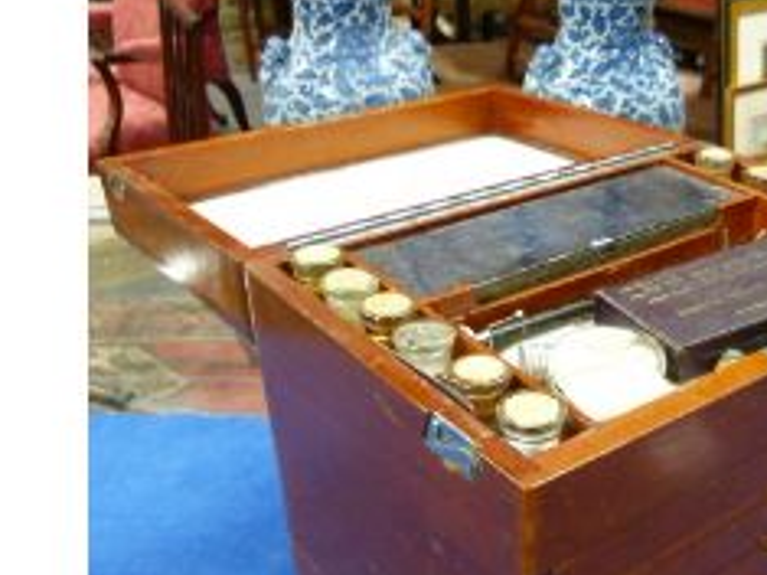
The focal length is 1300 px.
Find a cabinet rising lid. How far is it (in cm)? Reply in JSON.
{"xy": [546, 233], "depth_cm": 72.3}
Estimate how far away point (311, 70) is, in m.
0.887
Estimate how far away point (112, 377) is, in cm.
119.2
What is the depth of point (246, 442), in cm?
113.4
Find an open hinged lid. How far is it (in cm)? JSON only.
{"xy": [350, 181], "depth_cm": 83.4}
